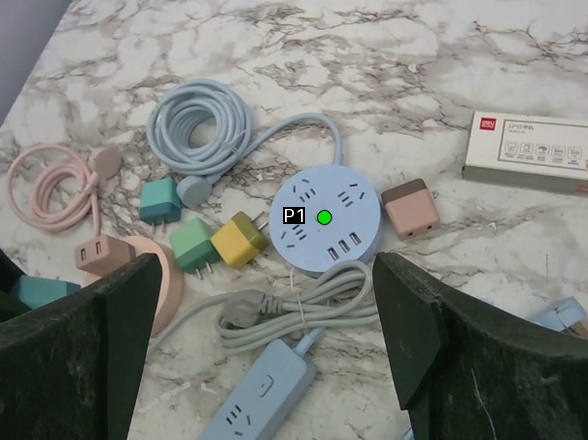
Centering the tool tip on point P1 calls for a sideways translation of 44 millimetres to the right.
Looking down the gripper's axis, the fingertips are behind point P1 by 167 millimetres.
